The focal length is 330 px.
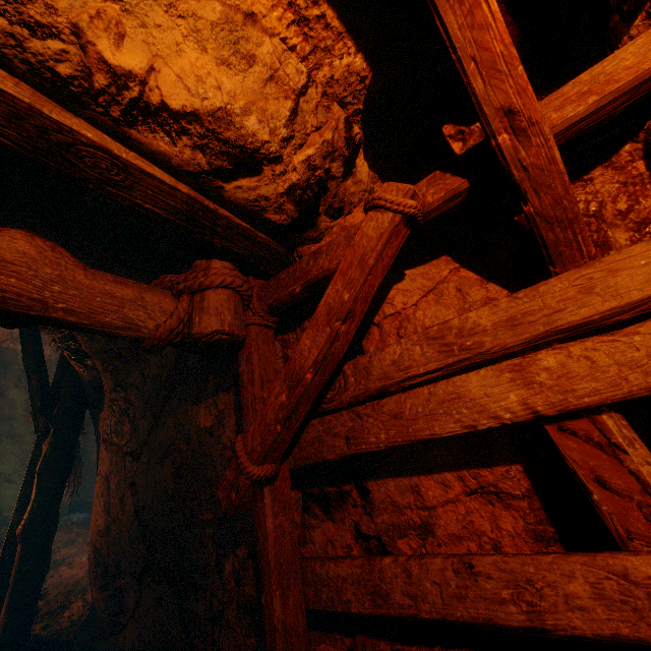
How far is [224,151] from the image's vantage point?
1.55m

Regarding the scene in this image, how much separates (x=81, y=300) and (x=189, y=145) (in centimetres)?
93

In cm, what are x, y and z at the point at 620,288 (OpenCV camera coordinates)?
(110, -14, 121)

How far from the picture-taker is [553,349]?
130 centimetres

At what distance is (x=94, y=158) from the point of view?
55.3 inches

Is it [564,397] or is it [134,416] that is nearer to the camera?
[564,397]

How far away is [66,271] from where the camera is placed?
1.56 metres

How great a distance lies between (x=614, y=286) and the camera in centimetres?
122

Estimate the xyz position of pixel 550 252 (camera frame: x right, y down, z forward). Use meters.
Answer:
(0.98, -0.32, 1.42)

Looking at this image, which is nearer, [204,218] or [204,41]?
[204,41]

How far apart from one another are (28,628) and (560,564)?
6.36 meters

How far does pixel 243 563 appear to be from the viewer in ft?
6.70

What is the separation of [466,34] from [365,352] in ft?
5.13

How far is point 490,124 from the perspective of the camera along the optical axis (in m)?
1.23

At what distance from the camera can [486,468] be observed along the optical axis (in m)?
1.70

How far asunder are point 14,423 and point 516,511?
1066 cm

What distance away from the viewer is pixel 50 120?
125cm

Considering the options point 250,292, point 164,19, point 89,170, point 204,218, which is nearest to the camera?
point 164,19

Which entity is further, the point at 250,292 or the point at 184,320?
the point at 250,292

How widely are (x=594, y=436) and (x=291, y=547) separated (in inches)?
60.6

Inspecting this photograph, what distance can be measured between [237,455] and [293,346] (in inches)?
41.4

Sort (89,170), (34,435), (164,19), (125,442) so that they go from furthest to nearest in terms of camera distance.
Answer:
(34,435), (125,442), (89,170), (164,19)

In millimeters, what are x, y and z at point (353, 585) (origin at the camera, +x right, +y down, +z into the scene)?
(135, 1256, 1573)
